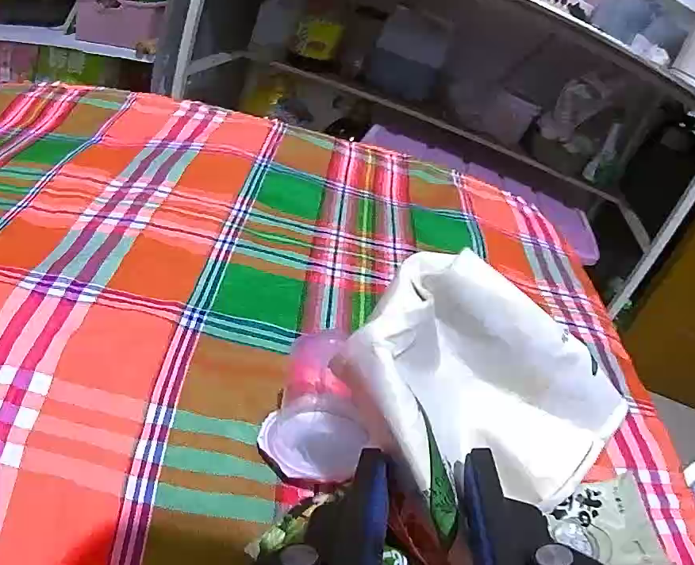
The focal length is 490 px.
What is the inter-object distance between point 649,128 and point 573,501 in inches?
47.40

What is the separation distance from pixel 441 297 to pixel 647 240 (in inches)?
37.77

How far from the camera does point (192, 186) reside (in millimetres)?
296

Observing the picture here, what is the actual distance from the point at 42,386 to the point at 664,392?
137.9 cm

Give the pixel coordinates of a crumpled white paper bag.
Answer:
(499, 368)

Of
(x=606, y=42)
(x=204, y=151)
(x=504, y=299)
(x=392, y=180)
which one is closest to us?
(x=504, y=299)

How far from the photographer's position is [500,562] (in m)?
0.067

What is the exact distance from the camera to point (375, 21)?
3.350 ft

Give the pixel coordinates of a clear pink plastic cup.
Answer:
(316, 416)

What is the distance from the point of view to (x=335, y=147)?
1.293 ft

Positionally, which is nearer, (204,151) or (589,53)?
(204,151)

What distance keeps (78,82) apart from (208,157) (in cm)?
89.0

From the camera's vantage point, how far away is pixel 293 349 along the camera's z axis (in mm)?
218

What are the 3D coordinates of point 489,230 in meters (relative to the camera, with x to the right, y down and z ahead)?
(0.108, -0.041, 0.362)

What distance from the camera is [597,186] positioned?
104.7cm

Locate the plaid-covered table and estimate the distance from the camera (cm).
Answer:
(37,336), 17.6 cm

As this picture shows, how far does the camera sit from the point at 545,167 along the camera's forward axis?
3.429 feet

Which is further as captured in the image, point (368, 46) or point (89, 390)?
point (368, 46)

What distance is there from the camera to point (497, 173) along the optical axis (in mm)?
1064

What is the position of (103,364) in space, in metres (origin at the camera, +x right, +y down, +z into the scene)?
(-0.099, 0.030, 0.177)

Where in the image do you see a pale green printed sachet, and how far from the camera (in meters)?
[602, 519], 0.158 meters
